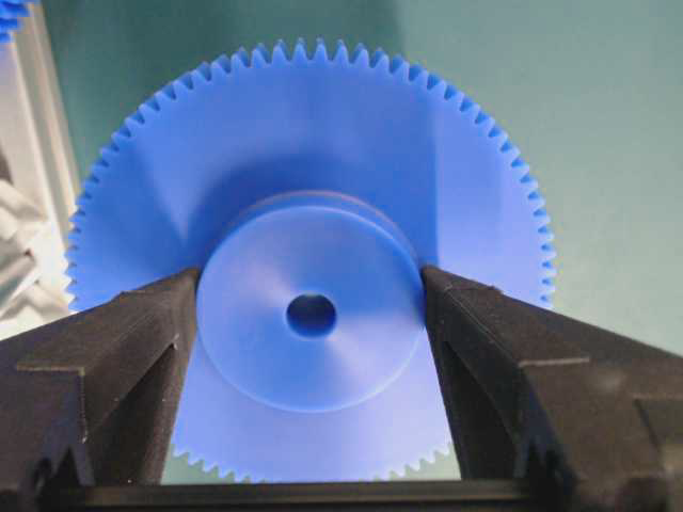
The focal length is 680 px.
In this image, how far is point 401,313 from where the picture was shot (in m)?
0.152

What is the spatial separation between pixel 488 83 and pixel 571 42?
3.3cm

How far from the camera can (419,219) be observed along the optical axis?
16.2cm

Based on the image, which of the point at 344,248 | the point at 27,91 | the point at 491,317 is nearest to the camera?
the point at 491,317

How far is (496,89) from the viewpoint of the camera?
255mm

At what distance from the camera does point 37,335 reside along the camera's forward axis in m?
0.114

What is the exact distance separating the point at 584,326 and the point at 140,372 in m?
0.078

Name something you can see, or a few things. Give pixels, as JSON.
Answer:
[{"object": "small gear", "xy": [311, 315]}]

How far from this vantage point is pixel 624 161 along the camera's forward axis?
0.873ft

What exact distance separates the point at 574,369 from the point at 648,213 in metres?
0.205

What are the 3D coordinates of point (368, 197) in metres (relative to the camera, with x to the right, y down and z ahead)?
(0.009, -0.013, 0.160)

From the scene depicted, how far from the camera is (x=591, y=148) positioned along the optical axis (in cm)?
26.4

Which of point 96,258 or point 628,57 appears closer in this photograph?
point 96,258

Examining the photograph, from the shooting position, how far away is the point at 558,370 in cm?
9.5

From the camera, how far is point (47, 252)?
9.68 inches

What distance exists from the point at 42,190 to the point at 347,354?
0.139 meters

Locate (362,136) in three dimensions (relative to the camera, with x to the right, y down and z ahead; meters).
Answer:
(0.007, -0.026, 0.155)

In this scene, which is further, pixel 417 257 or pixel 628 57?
pixel 628 57
